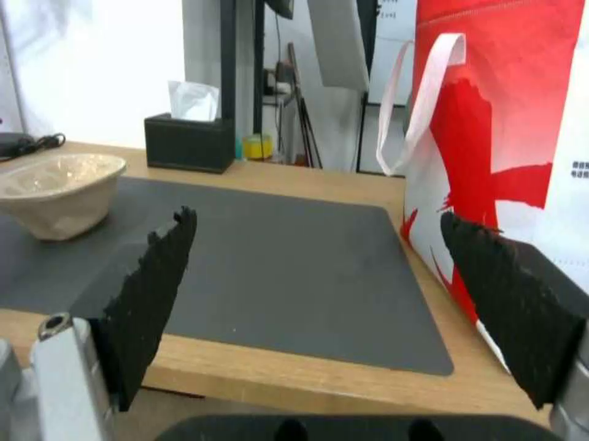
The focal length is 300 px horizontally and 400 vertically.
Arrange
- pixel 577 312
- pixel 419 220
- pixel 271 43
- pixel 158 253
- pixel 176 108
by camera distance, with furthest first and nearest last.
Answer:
pixel 271 43 > pixel 176 108 > pixel 419 220 > pixel 158 253 > pixel 577 312

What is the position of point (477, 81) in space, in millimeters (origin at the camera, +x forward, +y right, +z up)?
(287, 180, 106)

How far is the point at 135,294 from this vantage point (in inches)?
3.13

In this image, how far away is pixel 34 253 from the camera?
40.8 centimetres

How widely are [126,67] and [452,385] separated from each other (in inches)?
38.31

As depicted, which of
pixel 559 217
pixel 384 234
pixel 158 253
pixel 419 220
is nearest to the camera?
pixel 158 253

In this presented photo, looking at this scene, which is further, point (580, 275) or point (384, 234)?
point (384, 234)

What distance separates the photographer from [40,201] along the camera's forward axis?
37.3cm

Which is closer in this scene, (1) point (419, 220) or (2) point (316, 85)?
(1) point (419, 220)

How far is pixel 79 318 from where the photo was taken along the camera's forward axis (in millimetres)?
67

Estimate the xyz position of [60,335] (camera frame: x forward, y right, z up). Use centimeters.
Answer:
(6.2, -5.1, -1.8)

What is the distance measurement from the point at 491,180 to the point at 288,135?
2.38 meters

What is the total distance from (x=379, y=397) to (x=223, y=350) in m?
0.15

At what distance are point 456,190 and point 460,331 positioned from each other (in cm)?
12.3

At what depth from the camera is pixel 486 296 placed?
0.10 metres

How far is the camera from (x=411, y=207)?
1.415 feet

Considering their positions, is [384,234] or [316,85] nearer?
[384,234]

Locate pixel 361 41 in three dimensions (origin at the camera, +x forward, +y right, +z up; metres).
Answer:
(1.611, 0.363, 0.753)

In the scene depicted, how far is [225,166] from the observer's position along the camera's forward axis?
78.3 cm

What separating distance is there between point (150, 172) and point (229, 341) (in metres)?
0.54

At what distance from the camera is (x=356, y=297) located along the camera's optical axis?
37.8 centimetres

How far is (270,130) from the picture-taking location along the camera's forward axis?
190.0 centimetres

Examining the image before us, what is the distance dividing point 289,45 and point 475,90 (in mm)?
2609
